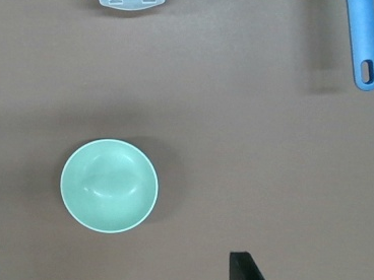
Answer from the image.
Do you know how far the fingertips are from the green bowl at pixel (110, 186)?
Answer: ~42.7 centimetres
